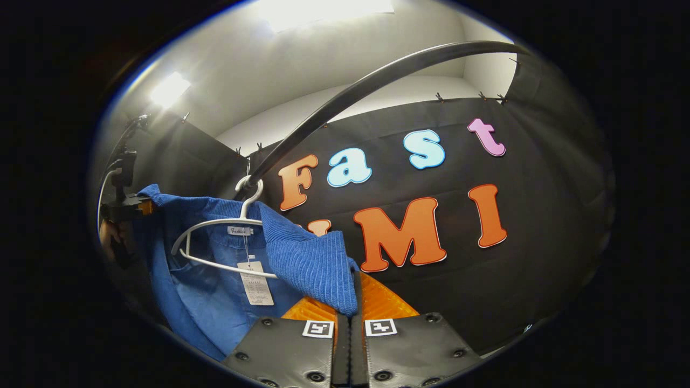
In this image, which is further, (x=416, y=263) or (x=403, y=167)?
(x=403, y=167)

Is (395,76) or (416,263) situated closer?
(395,76)

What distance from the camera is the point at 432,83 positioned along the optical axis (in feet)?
4.661

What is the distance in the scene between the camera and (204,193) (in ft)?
2.816

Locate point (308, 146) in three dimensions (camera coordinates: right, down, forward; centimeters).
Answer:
(-29.1, -44.1, 123.8)

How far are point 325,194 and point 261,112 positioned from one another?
216.8 cm

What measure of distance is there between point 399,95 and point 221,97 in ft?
7.595

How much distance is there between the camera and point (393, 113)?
1.097 metres

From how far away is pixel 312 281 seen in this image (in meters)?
0.107

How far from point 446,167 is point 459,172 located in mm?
80

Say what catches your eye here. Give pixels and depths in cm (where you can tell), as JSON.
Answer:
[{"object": "paper tag", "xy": [254, 283]}, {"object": "black rail", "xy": [377, 76], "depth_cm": 12.1}, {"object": "white hanger", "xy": [215, 242]}]

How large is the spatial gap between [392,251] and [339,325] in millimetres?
774

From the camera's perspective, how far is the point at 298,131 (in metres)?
0.192

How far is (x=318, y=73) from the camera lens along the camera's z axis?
1.644 meters

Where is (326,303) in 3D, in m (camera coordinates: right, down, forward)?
(-0.012, 0.075, 0.089)

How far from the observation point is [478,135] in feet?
2.664

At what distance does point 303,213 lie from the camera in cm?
103.3
